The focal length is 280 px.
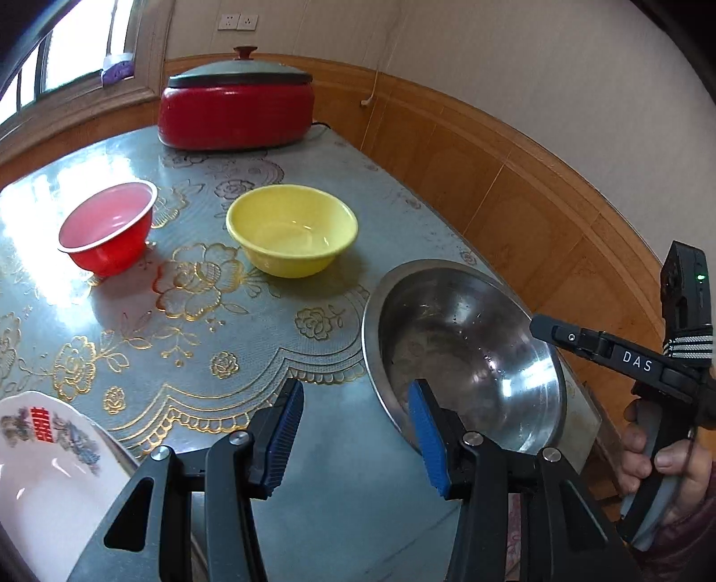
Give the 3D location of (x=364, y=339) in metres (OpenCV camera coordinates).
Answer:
(0.005, 0.015, 0.151)

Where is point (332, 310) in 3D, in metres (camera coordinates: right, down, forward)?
(-0.019, -0.001, 0.231)

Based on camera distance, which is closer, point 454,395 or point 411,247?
point 454,395

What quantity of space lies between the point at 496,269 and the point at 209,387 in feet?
3.528

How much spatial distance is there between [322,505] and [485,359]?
180 millimetres

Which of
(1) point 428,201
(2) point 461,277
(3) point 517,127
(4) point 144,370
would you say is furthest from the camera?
(1) point 428,201

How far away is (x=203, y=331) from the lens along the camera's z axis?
0.611ft

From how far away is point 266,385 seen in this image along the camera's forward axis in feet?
0.580

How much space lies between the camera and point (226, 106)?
0.306 meters

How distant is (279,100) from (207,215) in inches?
10.07

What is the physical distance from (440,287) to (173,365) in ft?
0.709

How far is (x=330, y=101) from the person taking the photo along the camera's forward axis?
44.09 inches

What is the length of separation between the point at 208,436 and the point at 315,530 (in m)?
0.088

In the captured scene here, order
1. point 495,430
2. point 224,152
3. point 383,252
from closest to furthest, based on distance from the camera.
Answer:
point 495,430, point 383,252, point 224,152

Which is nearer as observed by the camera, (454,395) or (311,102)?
(454,395)

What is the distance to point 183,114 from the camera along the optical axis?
11.60 inches

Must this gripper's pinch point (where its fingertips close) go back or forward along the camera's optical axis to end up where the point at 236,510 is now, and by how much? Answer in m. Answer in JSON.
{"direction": "back", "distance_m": 0.083}

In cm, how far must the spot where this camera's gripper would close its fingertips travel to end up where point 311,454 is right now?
6.6

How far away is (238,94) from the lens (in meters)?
0.300

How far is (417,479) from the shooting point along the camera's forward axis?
0.159 meters

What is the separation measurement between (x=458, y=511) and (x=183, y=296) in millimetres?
273

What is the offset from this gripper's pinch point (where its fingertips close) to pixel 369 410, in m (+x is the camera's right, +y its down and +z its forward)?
(0.010, 0.034, 0.054)

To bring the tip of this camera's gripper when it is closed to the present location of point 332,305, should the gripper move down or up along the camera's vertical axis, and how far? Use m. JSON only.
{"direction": "up", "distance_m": 0.041}

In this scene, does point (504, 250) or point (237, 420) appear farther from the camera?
point (504, 250)

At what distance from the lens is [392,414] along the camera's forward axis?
12.8 centimetres

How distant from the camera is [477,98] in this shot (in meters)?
0.769

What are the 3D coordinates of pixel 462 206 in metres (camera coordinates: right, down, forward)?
(0.450, -0.447, 1.037)
